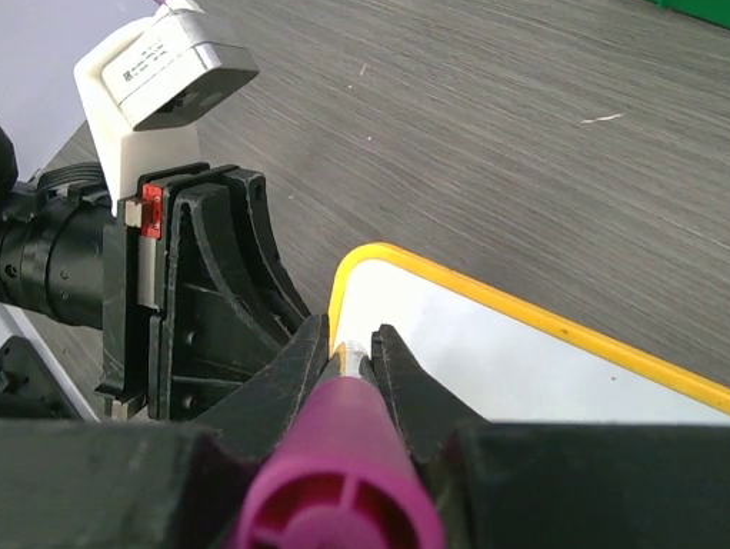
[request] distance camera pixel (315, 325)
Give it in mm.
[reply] About 140 mm.
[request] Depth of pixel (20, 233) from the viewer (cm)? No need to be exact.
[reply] The depth is 22 cm.
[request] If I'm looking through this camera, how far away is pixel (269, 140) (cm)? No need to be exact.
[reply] Pixel (269, 140) sits about 44 cm away.
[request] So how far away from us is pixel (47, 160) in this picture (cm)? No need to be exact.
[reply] Somewhere near 57 cm.
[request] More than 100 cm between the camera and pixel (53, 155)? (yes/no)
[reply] No.
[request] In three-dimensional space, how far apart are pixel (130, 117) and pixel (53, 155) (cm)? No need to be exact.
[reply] Looks like 46 cm.
